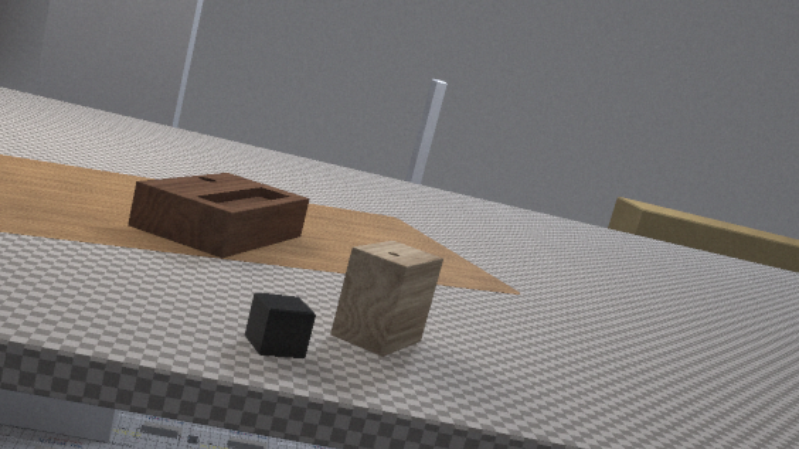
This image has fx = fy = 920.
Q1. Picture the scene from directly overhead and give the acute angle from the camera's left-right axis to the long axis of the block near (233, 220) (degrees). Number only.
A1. 72

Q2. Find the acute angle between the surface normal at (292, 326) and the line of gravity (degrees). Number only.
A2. 90

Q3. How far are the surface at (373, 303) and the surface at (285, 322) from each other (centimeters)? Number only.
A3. 8.2

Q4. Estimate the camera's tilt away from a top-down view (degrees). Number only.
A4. 80

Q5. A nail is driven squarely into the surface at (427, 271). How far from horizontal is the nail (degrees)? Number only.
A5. 1

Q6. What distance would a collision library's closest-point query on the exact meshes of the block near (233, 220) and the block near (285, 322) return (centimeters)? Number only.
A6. 18.6

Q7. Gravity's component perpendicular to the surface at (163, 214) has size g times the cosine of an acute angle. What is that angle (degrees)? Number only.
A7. 90

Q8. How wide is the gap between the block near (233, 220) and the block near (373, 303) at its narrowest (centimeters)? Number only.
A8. 15.5

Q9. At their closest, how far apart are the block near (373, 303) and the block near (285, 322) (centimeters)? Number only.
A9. 4.4

